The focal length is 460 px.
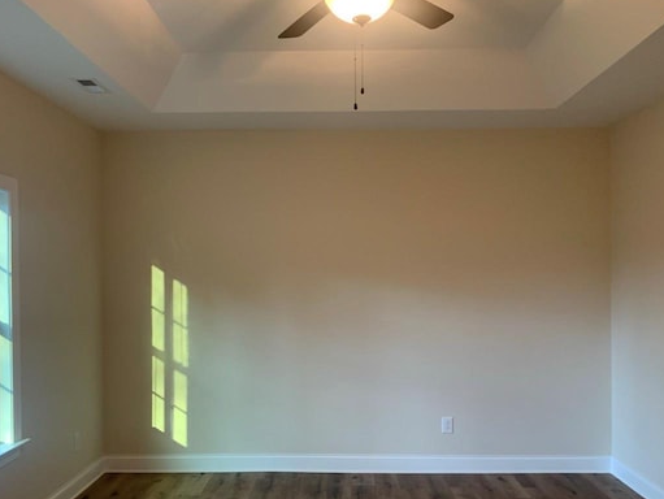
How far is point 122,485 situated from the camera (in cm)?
318

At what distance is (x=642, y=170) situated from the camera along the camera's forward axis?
308 cm

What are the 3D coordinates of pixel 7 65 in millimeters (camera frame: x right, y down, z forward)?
(-1649, -930, 2411)

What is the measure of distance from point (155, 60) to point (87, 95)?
46 cm

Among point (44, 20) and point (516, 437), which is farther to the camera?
point (516, 437)

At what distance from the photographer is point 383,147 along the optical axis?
351 cm

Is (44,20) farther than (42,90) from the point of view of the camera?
No

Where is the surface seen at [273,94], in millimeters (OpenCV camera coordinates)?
(-384, -1019, 3098)

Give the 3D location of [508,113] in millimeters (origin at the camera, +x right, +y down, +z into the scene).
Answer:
(1194, -911, 3140)

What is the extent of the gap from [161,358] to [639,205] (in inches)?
141

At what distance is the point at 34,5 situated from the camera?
1.93 metres

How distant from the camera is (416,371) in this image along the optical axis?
3.40 m

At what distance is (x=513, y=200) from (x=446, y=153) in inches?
24.3

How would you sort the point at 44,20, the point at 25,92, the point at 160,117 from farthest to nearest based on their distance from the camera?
the point at 160,117
the point at 25,92
the point at 44,20

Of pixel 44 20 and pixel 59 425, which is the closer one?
pixel 44 20

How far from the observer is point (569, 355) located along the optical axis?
11.1 ft

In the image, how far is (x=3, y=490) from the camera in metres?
2.40

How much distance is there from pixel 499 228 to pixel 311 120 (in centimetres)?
160

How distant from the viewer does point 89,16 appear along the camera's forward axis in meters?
2.24

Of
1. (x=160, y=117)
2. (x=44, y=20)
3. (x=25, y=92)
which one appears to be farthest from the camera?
(x=160, y=117)

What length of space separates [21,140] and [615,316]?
160 inches

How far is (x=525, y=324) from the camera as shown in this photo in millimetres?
3402

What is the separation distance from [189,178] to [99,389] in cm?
171
